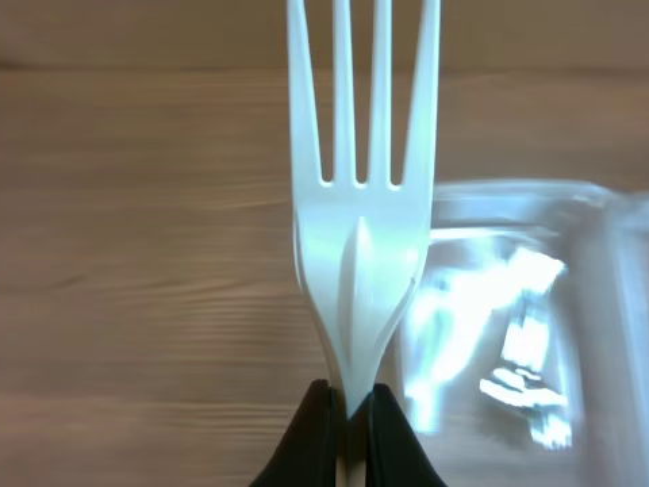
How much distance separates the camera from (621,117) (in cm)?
47.9

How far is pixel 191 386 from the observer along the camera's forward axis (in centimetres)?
44.4

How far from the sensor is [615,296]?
431mm

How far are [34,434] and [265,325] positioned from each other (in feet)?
0.807

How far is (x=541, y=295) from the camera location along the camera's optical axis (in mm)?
437

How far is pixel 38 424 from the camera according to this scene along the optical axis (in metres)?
0.447

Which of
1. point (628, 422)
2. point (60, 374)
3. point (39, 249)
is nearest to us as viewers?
point (628, 422)

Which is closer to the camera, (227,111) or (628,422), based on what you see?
(628,422)

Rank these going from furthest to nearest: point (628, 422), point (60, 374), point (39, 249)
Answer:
point (39, 249), point (60, 374), point (628, 422)

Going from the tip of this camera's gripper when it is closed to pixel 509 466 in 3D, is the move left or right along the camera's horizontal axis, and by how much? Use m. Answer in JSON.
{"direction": "right", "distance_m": 0.170}

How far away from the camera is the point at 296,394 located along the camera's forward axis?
434mm

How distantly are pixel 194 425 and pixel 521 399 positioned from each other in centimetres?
32.1

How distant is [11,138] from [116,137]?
123mm

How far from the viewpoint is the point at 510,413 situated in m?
0.413

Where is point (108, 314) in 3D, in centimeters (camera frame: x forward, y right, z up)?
(46.9, -22.2, -7.4)

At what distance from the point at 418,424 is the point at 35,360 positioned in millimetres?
389

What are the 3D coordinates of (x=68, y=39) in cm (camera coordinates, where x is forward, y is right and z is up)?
(50.6, -28.4, 22.6)

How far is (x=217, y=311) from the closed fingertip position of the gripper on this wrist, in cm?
38.5

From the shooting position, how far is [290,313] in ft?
1.490

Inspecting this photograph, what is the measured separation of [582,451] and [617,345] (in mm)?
109

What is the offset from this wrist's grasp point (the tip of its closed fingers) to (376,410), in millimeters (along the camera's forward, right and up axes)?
(-18, 4, 4)

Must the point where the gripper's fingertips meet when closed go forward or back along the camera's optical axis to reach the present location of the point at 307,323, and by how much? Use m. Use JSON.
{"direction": "forward", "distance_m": 0.355}

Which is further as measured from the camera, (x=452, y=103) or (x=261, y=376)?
(x=452, y=103)

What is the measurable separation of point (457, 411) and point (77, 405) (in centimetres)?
37.5

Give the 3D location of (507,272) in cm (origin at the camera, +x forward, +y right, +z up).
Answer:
(44.6, 19.2, -3.0)

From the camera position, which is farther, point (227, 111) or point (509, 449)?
point (227, 111)

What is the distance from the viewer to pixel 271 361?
0.444 metres
